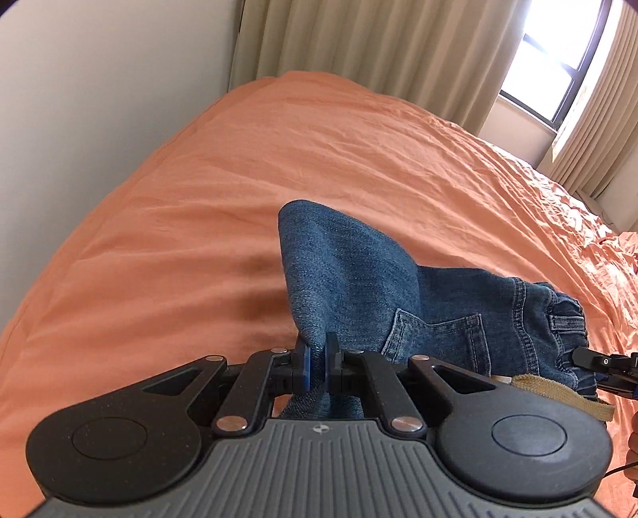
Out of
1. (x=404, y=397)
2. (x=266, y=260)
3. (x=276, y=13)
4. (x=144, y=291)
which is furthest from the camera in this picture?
(x=276, y=13)

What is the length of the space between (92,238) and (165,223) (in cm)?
10.1

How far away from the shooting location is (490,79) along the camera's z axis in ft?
3.91

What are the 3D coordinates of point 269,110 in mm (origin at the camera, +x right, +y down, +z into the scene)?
(-119, -334, 567)

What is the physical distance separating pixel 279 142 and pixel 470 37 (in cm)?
138.7

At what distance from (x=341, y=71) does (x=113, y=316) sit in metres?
1.59

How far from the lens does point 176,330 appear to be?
236 millimetres

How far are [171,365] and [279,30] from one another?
5.726 feet

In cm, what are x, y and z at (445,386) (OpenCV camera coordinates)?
(3.4, 3.4, 7.5)

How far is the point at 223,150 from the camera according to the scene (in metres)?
0.43

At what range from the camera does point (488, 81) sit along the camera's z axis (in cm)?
120.5

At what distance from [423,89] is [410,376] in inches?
65.92

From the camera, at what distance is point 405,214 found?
0.45 metres

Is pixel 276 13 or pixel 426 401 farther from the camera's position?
pixel 276 13

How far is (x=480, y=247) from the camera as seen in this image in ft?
1.48

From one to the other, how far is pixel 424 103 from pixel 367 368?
1.71 m

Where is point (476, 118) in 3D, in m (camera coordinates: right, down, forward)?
(0.870, -0.845, 1.391)

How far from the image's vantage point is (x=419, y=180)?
52.4cm

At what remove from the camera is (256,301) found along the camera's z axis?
277 millimetres

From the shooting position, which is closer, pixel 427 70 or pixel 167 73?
pixel 167 73

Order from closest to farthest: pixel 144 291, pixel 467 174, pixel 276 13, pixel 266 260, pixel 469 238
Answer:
pixel 144 291, pixel 266 260, pixel 469 238, pixel 467 174, pixel 276 13

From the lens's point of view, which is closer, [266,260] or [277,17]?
[266,260]

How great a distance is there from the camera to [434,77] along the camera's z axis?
1.29 meters
